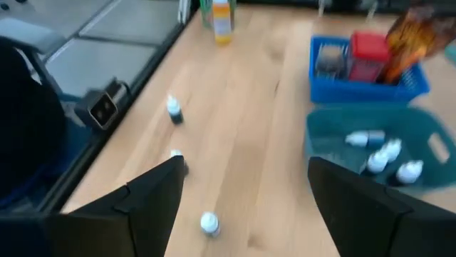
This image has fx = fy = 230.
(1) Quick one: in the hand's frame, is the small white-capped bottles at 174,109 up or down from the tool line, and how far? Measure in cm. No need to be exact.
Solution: Move the gripper 4cm down.
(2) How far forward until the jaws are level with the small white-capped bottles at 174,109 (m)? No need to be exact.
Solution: Looks like 0.23m.
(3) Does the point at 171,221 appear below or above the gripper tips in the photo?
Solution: In the photo, the point at 171,221 is below the gripper tips.
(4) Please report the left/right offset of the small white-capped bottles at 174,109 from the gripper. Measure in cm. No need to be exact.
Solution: Close to 9cm to the left.
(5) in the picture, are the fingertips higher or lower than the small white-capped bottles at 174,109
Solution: In the picture, the fingertips appear lower than the small white-capped bottles at 174,109.
